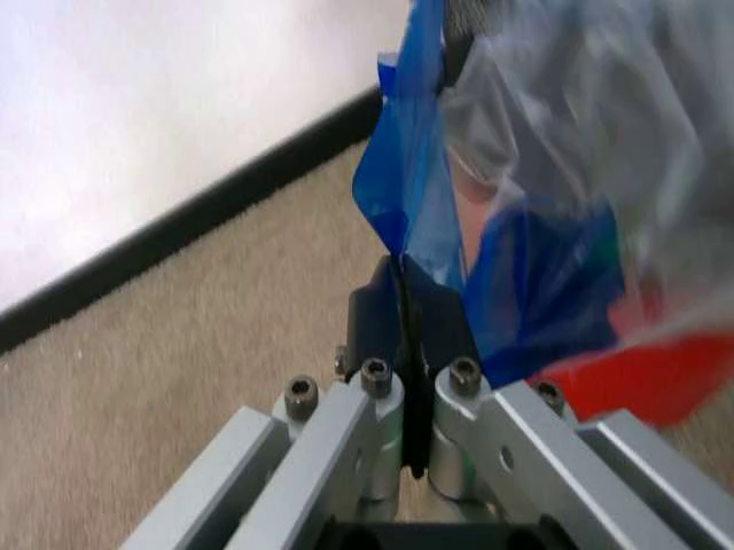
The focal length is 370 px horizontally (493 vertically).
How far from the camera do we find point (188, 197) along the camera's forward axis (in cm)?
50.6

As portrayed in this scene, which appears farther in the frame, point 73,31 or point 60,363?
point 60,363

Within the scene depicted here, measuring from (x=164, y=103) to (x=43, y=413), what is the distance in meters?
0.344

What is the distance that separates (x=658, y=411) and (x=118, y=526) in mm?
479

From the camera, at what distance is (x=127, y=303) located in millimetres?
529

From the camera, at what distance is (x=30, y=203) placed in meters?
0.452

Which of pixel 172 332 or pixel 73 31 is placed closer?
pixel 73 31

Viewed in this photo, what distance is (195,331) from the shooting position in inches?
18.28

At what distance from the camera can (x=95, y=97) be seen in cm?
41.0

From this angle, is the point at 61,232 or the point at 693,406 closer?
the point at 693,406

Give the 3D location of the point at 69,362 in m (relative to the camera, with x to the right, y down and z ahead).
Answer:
(-0.410, 0.089, 0.510)

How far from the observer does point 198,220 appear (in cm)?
52.3

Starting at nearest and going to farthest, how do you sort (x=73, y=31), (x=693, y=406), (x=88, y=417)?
1. (x=693, y=406)
2. (x=73, y=31)
3. (x=88, y=417)

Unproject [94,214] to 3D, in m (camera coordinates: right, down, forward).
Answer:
(-0.354, -0.061, 0.483)

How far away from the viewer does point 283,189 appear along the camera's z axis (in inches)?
20.75

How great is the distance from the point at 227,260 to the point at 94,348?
0.208 m

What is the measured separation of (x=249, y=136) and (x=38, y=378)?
392mm

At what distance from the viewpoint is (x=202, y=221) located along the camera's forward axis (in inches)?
20.70

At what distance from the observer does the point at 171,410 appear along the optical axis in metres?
0.421

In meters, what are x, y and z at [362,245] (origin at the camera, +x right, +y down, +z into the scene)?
(-0.002, -0.028, 0.445)

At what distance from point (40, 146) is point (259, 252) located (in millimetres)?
258

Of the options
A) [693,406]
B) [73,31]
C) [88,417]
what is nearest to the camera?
[693,406]

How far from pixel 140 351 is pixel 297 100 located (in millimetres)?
316
